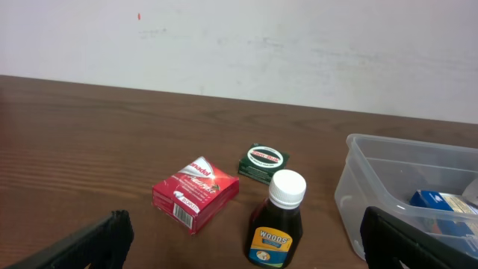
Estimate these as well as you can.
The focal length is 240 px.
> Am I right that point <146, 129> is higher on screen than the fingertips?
yes
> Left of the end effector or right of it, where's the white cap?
right
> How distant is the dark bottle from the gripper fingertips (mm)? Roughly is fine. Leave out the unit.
142
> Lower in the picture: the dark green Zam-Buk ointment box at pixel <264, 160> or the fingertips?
the fingertips
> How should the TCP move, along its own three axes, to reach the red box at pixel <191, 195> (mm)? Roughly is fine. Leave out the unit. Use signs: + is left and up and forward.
[57, -114, 150]
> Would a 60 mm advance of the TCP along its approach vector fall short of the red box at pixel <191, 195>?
yes
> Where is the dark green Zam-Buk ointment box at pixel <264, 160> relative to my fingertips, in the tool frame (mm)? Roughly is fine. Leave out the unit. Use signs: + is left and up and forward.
[-36, -126, 246]
